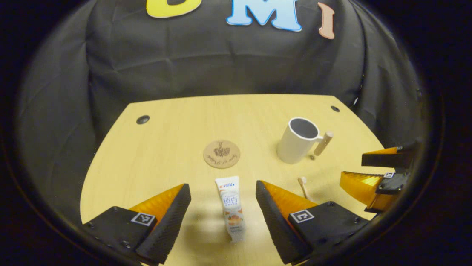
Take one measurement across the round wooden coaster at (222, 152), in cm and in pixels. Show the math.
Physical size ≈ 10.1 cm
Edges: (203, 154), (239, 154)
Size in the image = 239 - 203 = 36 px
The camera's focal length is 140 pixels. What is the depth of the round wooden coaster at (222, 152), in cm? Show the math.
Distance from the camera = focal length · physical size / size in the image = 140 · 10.1 / 36 = 39.3 cm
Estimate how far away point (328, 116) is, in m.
0.484
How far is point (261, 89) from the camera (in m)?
0.793
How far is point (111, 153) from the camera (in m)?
0.345
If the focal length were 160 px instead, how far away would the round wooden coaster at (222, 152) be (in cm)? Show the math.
Distance from the camera = focal length · physical size / size in the image = 160 · 10.1 / 36 = 44.9 cm
